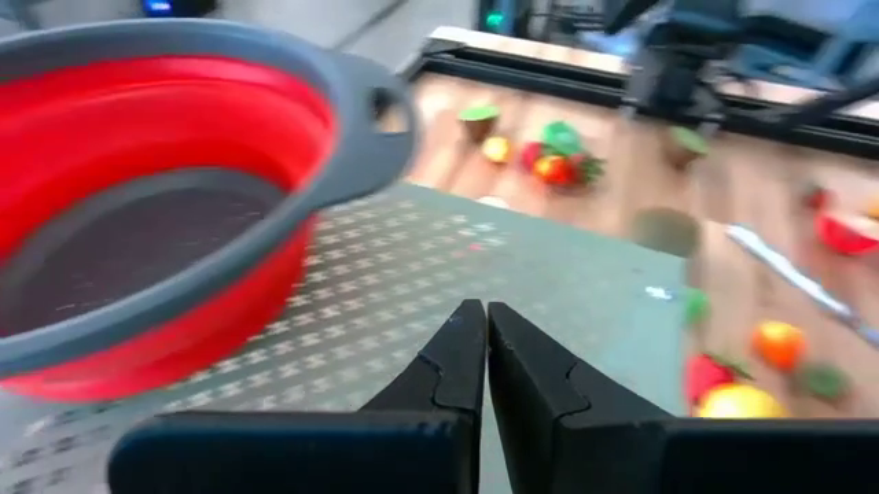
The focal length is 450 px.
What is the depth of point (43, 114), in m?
0.214
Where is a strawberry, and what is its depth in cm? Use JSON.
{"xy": [712, 372], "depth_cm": 32.1}
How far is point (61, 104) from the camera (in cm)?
21.7
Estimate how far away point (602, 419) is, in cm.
5.6
